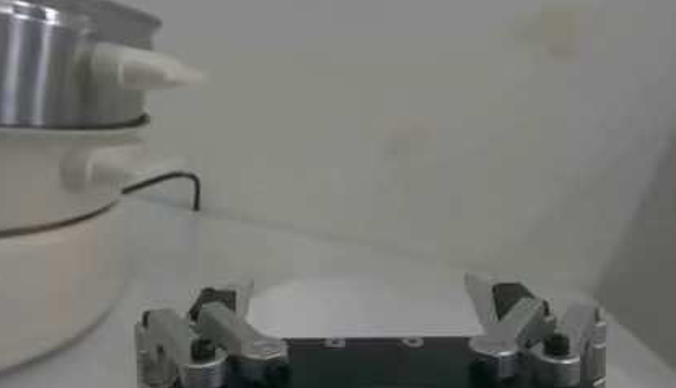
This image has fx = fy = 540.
* **depth to the spot at pixel x=307, y=100:** 68.2 centimeters
* **far object the spot at pixel x=471, y=59 vs the spot at pixel x=74, y=30:** The spot at pixel x=471, y=59
* **3D distance between the spot at pixel x=74, y=30 and the spot at pixel x=471, y=59:** 49.6 centimeters
